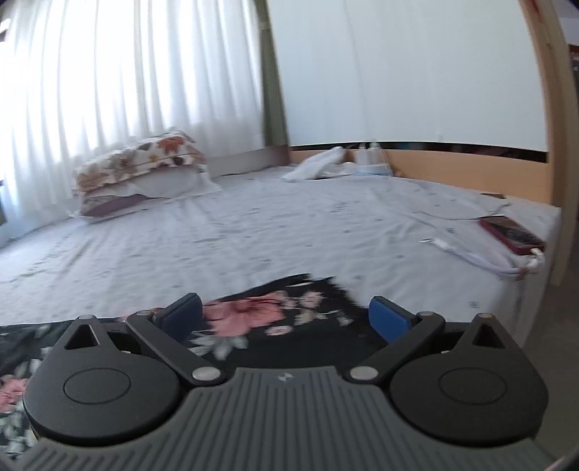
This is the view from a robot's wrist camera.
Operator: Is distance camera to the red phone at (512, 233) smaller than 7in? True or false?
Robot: false
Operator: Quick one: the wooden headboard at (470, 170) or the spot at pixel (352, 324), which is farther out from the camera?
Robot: the wooden headboard at (470, 170)
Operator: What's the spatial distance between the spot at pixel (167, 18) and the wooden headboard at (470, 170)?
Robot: 79.4in
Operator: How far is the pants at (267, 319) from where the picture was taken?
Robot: 12.1in
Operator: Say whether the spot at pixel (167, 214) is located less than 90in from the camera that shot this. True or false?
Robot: true
